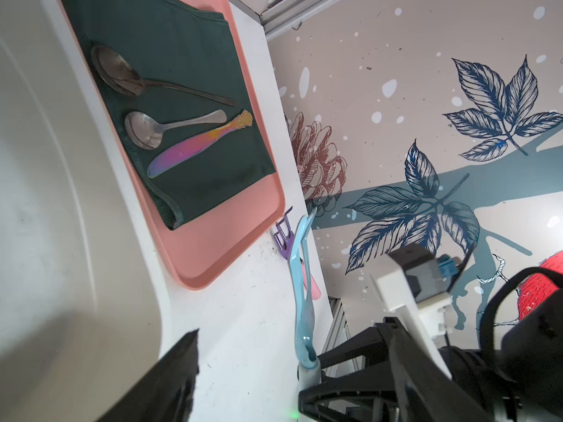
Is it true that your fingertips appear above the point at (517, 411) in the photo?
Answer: Yes.
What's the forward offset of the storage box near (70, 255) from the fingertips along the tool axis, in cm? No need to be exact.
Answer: That'd be 7 centimeters.
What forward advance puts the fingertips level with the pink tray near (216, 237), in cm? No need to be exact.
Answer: 20 centimeters from the fingertips.
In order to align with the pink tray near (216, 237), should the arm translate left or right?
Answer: Going by the photo, left.
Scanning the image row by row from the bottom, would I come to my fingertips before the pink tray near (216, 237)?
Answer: Yes.
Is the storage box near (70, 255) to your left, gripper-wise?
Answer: yes
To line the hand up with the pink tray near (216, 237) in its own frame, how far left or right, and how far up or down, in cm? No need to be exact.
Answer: Shift 10 centimeters left and 9 centimeters down.
